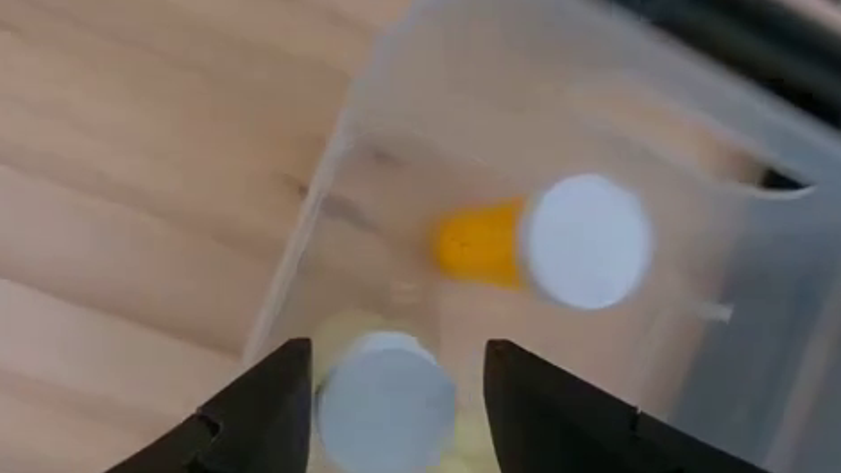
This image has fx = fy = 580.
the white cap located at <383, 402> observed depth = 11.0 cm
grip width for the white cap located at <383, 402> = 2.7 cm
